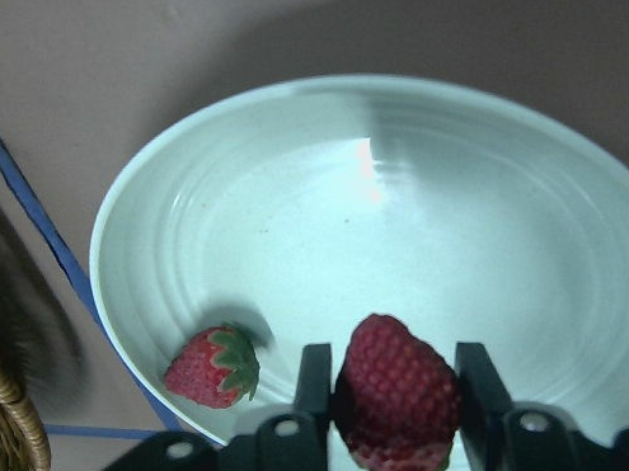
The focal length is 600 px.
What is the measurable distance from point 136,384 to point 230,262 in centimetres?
11.4

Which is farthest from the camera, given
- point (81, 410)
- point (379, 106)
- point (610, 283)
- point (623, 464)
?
point (81, 410)

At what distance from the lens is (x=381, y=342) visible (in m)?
0.134

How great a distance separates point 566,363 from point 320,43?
13.9cm

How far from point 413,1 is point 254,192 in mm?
74

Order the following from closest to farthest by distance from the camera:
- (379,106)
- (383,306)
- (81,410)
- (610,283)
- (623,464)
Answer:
(623,464)
(379,106)
(610,283)
(383,306)
(81,410)

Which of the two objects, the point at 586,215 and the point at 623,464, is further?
the point at 586,215

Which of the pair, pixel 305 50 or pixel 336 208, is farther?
pixel 336 208

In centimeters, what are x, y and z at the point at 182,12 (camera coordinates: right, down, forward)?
(-3.5, -6.0, 16.2)

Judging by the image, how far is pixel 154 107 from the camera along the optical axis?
18.4cm

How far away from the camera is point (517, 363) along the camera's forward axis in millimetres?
214

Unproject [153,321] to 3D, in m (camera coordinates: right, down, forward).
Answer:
(-0.060, 0.032, 0.227)

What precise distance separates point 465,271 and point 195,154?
92 millimetres

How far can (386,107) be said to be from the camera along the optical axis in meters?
0.147

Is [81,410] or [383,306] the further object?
[81,410]

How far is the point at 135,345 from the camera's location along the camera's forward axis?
9.01 inches

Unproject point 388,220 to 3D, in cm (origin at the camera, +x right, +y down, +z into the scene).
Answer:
(2.3, -0.5, 18.4)

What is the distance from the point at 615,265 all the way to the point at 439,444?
8.4 cm

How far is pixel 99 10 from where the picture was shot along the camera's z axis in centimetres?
16.8

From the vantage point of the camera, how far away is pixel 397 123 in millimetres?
152

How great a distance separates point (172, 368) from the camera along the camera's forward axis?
9.23 inches

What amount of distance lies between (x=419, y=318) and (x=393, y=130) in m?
0.082

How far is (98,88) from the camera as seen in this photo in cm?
18.4
